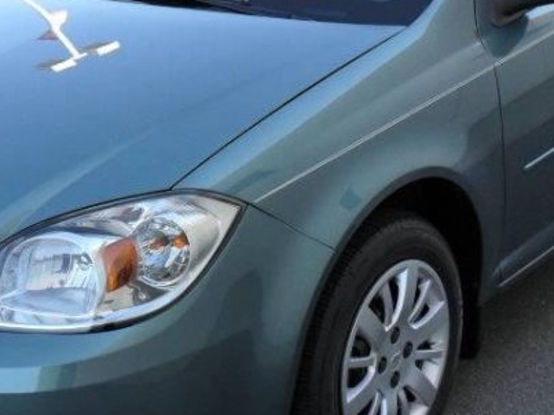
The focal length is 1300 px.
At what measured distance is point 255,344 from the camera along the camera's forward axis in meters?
2.77

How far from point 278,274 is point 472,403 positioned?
45.2 inches

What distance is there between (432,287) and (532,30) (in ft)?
2.61

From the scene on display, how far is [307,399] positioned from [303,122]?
0.62m

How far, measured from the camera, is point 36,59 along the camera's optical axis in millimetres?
3327

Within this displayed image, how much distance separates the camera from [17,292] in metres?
2.66

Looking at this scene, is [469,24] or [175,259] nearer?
[175,259]

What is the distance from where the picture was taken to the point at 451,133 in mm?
3266

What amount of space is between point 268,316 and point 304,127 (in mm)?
443

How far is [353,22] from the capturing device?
3.35 meters

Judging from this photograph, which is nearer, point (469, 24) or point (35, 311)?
point (35, 311)

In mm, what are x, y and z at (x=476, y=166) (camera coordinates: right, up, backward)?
(510, 105, -3353)

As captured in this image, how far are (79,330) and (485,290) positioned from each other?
1.35 m

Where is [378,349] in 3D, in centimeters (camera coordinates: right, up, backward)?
(24, -34, -317)

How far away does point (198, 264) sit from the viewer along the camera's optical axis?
2.70 m

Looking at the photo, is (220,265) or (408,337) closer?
(220,265)

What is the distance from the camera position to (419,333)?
3.30m

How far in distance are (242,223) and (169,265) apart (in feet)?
0.60

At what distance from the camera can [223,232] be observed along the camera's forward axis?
107 inches

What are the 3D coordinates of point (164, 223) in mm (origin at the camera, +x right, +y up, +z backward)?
(-233, -32, -2695)

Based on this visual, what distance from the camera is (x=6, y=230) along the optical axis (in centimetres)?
269
